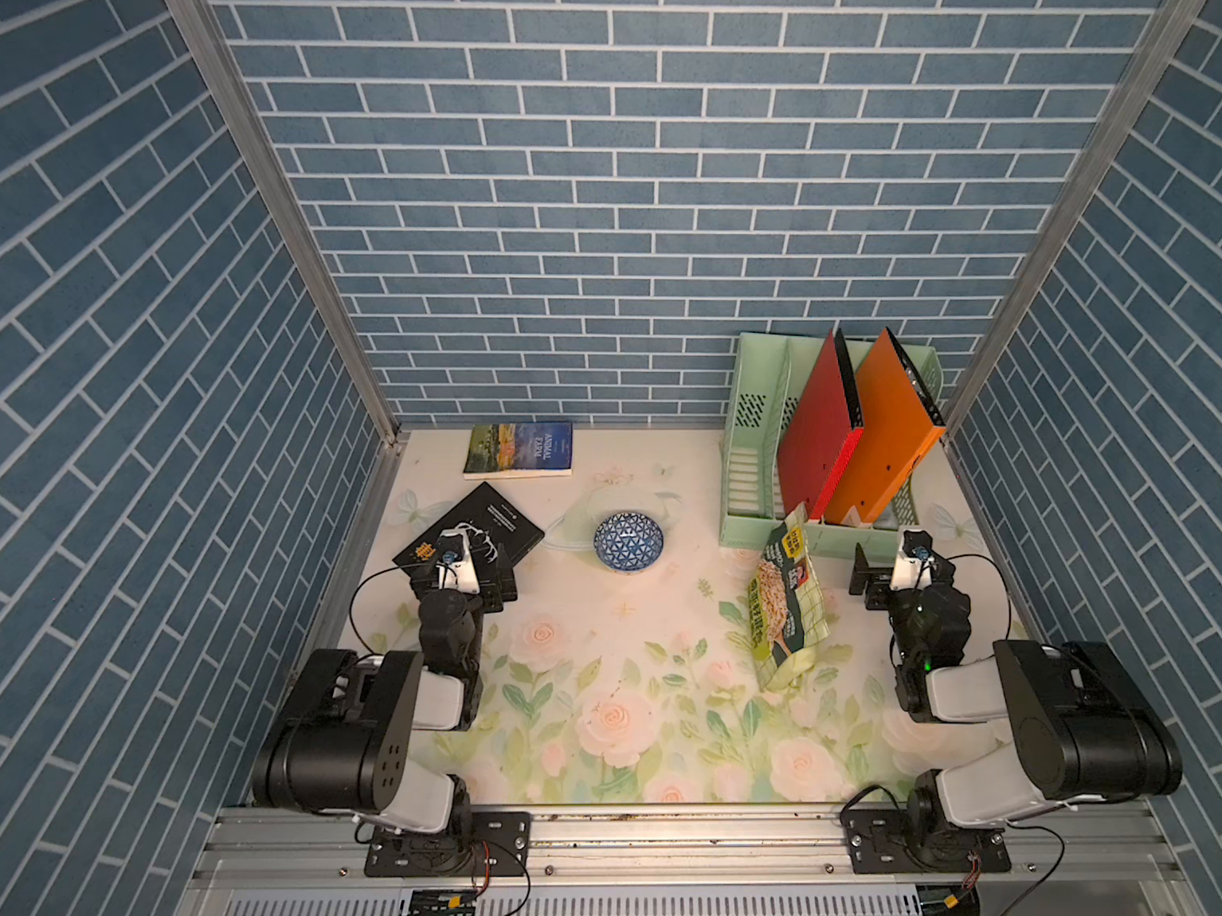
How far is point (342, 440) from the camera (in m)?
1.098
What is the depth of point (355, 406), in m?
1.151
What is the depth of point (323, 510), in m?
1.033
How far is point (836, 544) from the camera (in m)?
1.007
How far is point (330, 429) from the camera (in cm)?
105.8
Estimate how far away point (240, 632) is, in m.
0.811
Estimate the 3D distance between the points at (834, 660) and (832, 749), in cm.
13.4
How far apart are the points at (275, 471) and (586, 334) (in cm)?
55.8
